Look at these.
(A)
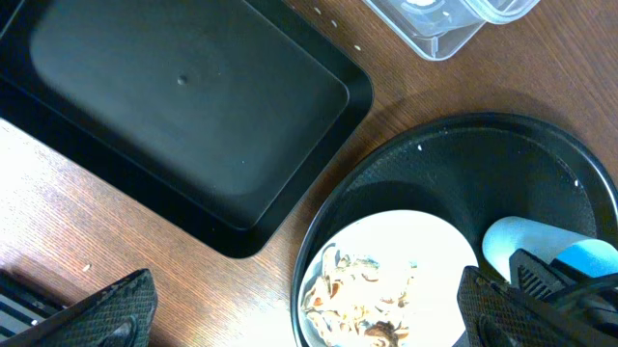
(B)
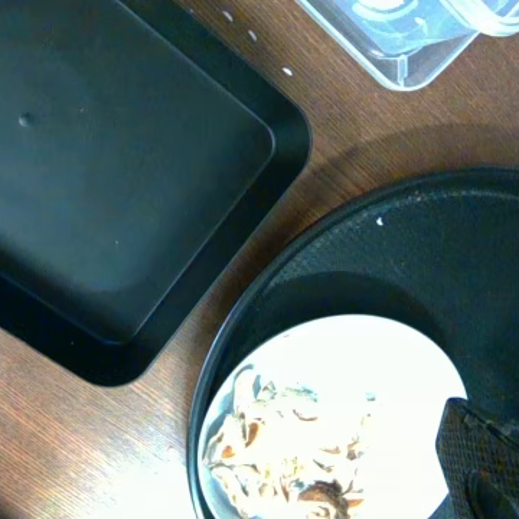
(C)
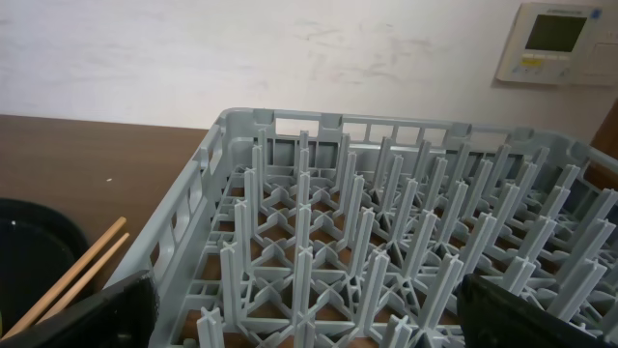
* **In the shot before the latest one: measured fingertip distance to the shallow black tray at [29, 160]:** 224mm
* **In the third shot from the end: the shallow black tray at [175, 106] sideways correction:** left by 116mm
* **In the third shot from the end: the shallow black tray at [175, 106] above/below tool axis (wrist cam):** up by 7mm
